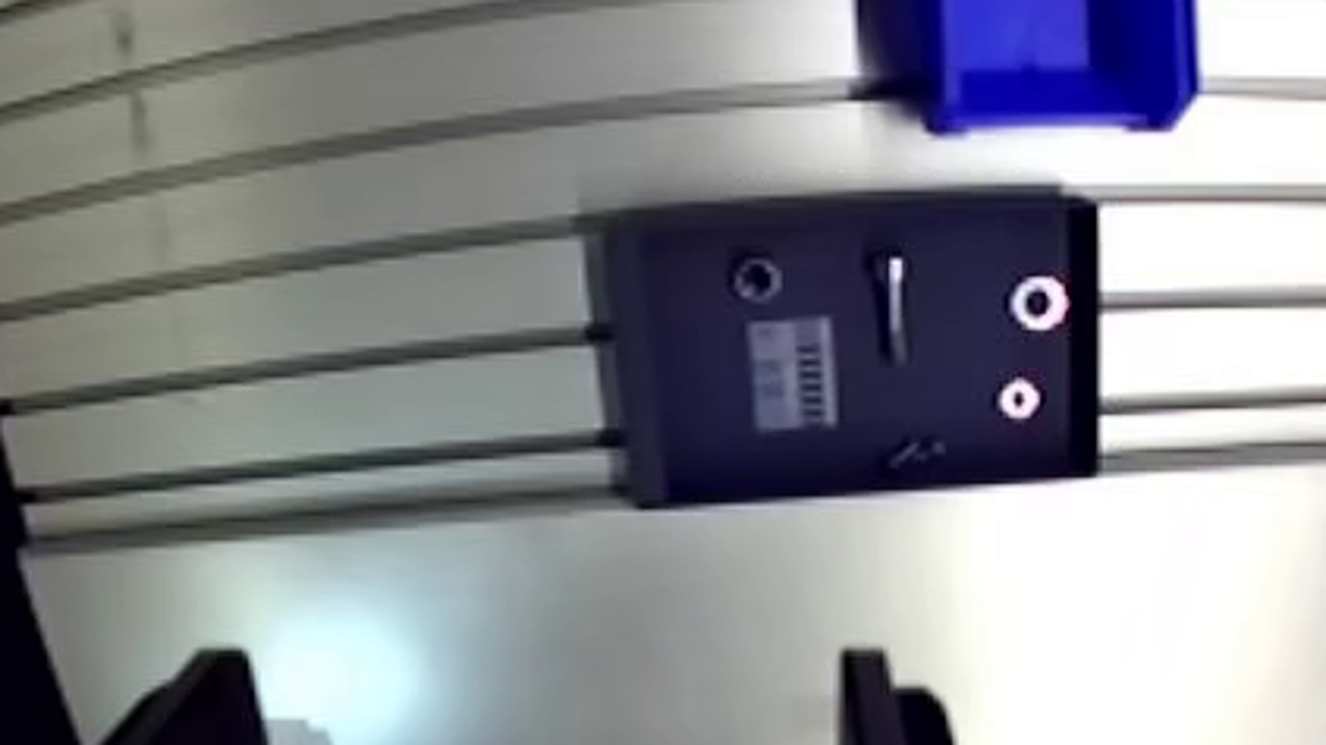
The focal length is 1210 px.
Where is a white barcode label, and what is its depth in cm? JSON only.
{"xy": [787, 344], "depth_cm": 52.9}
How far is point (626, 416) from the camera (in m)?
0.518
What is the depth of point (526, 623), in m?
0.578
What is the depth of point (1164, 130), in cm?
45.7
